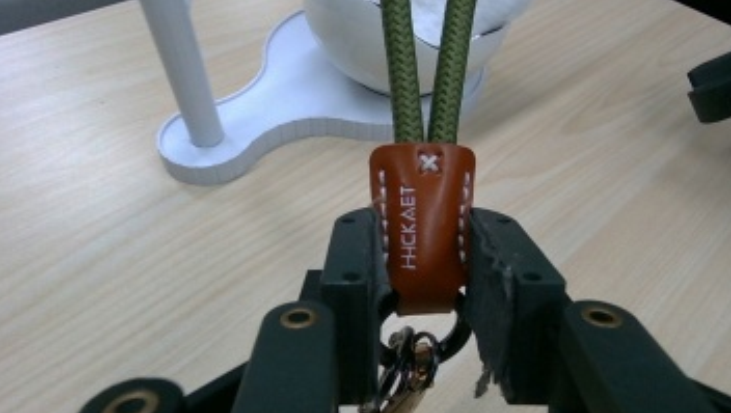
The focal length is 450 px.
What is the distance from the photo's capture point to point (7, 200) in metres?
0.260

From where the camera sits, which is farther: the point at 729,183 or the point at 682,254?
the point at 729,183

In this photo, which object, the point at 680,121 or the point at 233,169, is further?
the point at 680,121

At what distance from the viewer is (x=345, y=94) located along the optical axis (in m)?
0.310

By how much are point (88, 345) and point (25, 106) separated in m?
0.191

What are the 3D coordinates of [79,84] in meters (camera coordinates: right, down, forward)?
(-0.201, -0.086, 0.328)

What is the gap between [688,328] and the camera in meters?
0.226

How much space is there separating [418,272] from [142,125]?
0.273 metres

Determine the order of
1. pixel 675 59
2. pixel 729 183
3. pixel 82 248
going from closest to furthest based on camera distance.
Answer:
pixel 82 248
pixel 729 183
pixel 675 59

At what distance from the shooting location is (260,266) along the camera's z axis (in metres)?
0.240

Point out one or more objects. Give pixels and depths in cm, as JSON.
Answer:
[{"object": "stand", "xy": [260, 121], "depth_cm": 28.9}]

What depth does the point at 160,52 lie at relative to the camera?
23.0 cm

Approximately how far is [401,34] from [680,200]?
27.4cm

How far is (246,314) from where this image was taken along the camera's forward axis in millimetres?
223

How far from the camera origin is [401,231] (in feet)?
0.292

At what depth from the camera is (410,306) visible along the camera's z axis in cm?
9.2

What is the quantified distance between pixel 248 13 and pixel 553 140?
27.7 centimetres

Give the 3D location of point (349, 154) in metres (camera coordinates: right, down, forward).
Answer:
(-0.010, -0.033, 0.294)
